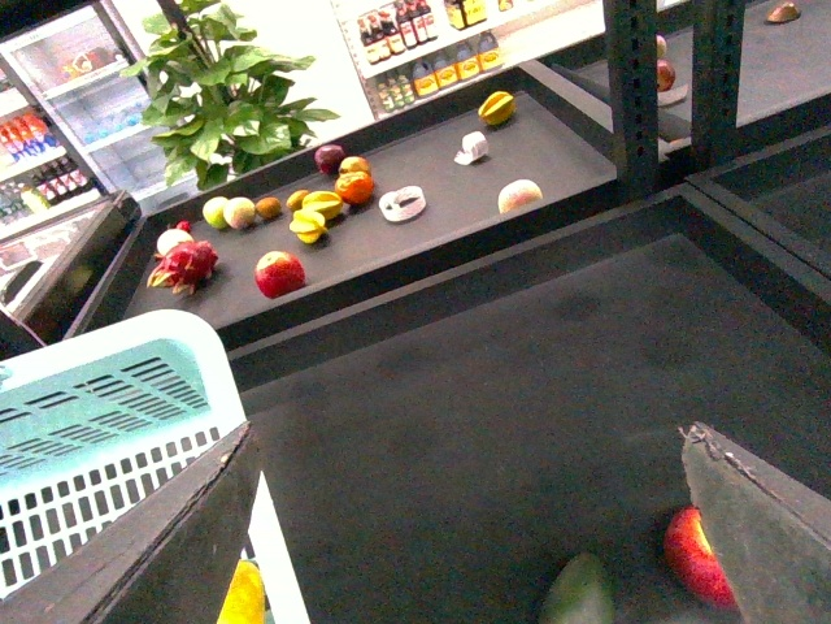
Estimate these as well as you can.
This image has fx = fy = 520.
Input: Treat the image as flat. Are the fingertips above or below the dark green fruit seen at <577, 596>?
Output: The fingertips appear above the dark green fruit seen at <577, 596> in the image.
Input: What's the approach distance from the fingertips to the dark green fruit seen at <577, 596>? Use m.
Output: 0.176 meters from the fingertips.
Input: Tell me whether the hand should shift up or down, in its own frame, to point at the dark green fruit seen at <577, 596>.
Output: It's down in the gripper's frame.
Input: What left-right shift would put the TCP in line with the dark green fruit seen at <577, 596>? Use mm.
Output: About 124 millimeters to the right.
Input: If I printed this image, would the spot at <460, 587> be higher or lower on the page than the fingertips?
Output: In the image, the spot at <460, 587> appears lower than the fingertips.
